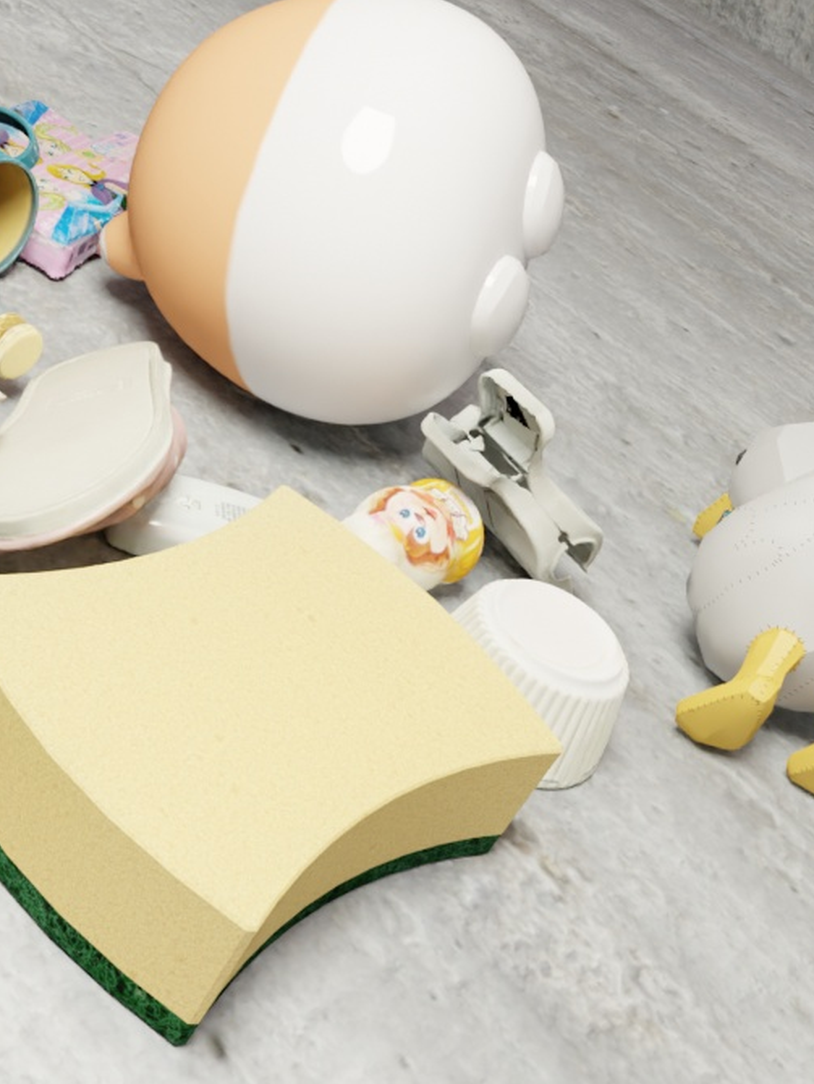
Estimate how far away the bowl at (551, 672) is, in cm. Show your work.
Endpoints: (493, 581), (591, 775)
Actual size ≈ 11.6 cm
Size in the image = sqrt((591 - 493)^2 + (775 - 581)^2) = 217 px
Focal length ≈ 1480 px
Distance = focal length * actual size / size in the image = 1480 * 11.6 / 217 = 79.1 cm
